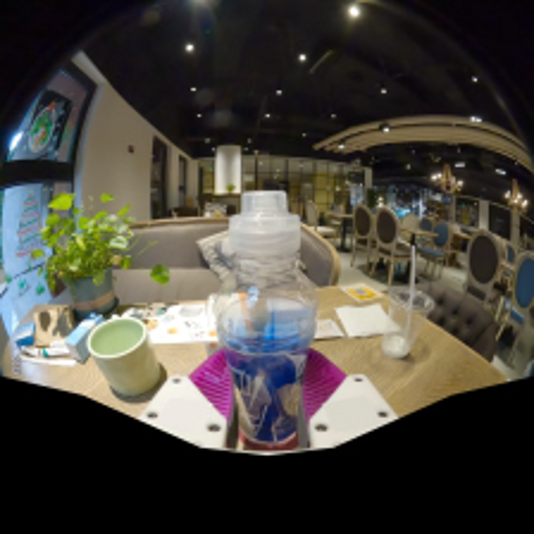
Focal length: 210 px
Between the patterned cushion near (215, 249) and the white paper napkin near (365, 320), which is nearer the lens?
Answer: That's the white paper napkin.
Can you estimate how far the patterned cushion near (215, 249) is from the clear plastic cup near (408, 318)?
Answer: About 1123 mm, straight-line.
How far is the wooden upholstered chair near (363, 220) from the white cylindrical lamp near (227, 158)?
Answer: roughly 3605 mm
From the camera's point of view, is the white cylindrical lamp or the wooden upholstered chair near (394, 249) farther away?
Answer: The white cylindrical lamp is further.
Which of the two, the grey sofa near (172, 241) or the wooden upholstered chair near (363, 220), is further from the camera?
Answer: Farther: the wooden upholstered chair
